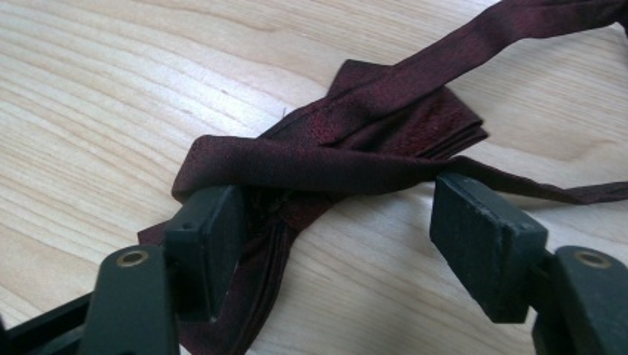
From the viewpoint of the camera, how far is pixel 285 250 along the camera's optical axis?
10.3 centimetres

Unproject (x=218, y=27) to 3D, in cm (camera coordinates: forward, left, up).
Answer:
(14.1, 4.2, 6.6)

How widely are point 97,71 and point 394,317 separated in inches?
6.29

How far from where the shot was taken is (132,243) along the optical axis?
124mm

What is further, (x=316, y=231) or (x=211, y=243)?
(x=316, y=231)

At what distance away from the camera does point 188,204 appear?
3.07 inches

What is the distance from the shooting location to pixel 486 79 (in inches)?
4.93

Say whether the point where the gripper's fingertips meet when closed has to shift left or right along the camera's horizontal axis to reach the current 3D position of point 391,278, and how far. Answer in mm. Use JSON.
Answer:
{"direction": "right", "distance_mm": 19}

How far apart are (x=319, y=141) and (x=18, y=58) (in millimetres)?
151

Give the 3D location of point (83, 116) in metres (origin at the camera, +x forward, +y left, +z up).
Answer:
(0.138, 0.099, 0.026)

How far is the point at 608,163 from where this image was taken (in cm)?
11.4

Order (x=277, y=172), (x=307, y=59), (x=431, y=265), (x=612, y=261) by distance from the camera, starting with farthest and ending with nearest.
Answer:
(x=307, y=59) → (x=431, y=265) → (x=277, y=172) → (x=612, y=261)

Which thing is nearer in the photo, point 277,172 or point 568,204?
point 277,172

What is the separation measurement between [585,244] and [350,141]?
0.088 metres

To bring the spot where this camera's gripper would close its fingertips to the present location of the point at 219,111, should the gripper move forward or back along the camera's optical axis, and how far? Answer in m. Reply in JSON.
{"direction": "forward", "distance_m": 0.020}

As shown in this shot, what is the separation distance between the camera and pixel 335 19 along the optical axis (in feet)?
0.448

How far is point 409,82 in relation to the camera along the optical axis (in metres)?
0.105

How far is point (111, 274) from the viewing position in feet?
0.193

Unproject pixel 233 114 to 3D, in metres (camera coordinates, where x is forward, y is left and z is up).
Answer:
(0.132, 0.033, 0.026)

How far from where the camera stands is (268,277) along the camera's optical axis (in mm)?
101

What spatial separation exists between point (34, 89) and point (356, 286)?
163 mm

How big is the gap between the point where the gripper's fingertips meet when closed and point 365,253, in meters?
0.023

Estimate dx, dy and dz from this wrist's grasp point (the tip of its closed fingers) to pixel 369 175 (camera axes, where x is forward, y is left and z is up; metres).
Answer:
(-0.019, -0.007, 0.007)

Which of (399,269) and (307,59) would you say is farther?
(307,59)

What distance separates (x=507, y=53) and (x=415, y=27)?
0.038 m

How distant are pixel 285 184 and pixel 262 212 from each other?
0.049 ft

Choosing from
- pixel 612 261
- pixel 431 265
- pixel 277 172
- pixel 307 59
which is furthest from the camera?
pixel 307 59
